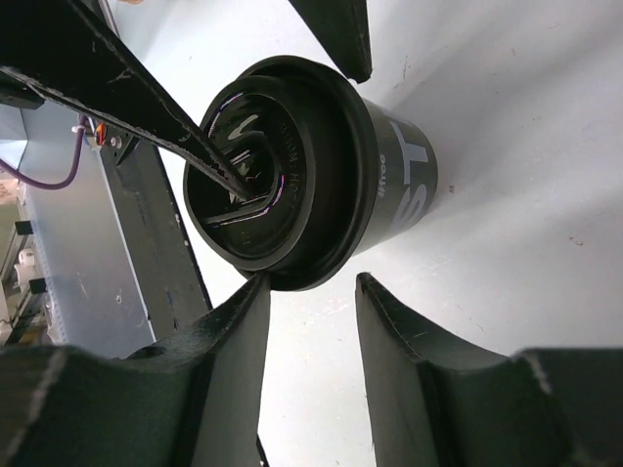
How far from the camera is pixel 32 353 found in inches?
1.35

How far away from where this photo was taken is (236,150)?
0.139 metres

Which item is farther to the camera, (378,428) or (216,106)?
(216,106)

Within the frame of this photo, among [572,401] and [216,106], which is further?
[216,106]

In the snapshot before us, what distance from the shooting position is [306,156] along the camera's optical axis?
0.391 ft

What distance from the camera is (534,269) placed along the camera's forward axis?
0.574 feet

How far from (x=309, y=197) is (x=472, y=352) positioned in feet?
0.219

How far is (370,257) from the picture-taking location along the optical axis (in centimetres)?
23.5

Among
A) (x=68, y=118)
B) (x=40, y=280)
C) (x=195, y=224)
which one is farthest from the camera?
(x=40, y=280)

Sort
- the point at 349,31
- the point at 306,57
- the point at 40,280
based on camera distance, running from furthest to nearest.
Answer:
1. the point at 40,280
2. the point at 306,57
3. the point at 349,31

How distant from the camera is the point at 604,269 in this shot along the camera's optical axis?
15.7cm

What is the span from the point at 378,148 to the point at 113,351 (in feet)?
1.750

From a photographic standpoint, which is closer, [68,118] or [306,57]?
[306,57]

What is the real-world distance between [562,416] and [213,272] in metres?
0.338

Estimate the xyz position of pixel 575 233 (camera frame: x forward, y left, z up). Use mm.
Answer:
(163, -114, 0)

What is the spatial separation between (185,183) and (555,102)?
6.32 inches

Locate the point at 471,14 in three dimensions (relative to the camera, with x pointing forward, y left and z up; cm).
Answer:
(18.1, -7.7, 10.5)

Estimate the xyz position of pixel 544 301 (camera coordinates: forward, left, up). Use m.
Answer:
(0.173, -0.107, -0.031)

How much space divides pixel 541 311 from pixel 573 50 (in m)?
0.114

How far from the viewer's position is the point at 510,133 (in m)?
0.176

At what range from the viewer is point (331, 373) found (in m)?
0.267

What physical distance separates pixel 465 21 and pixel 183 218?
291 mm

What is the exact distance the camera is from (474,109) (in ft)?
0.606
